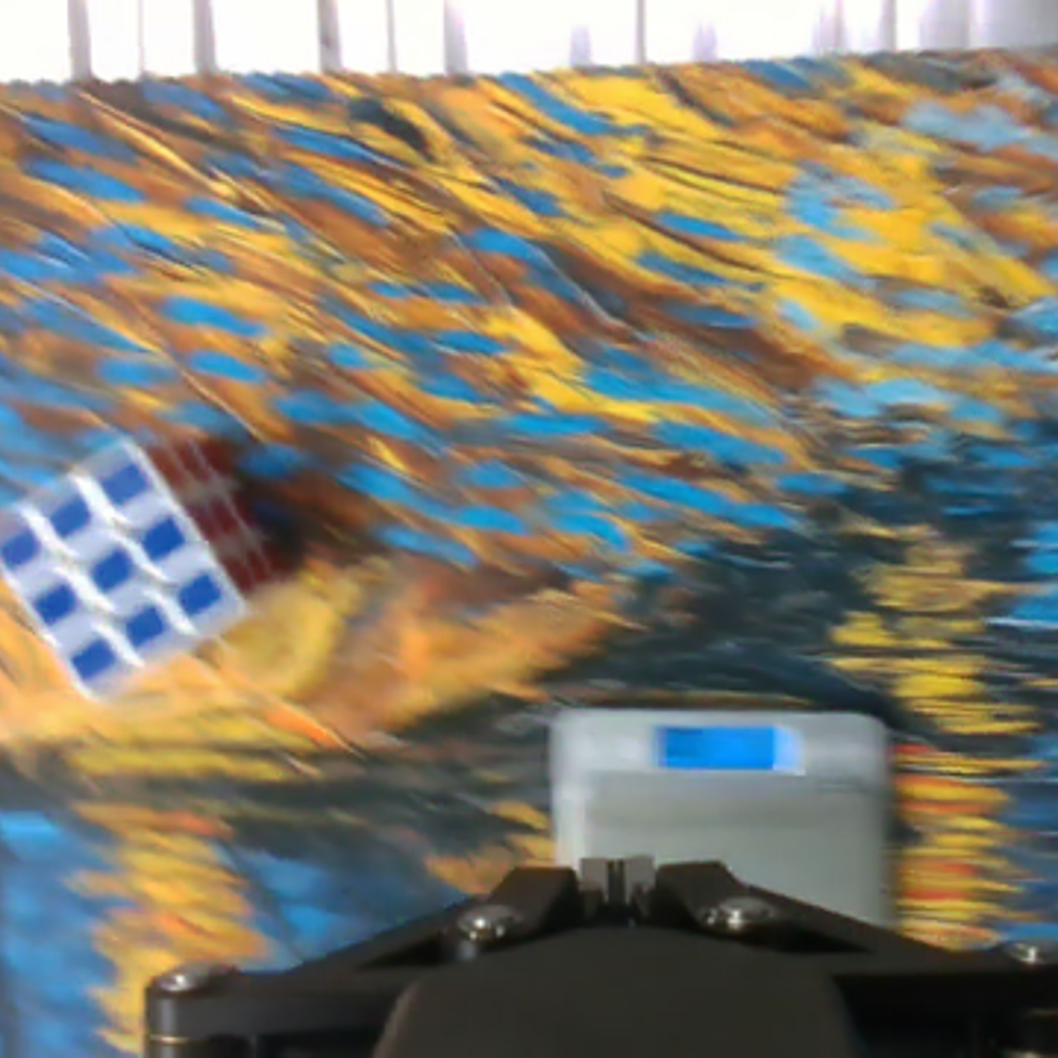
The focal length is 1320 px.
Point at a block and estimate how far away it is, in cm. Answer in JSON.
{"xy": [133, 556], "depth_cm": 38.0}
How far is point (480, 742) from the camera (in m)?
0.44
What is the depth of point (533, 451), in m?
0.43
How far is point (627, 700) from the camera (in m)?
0.44
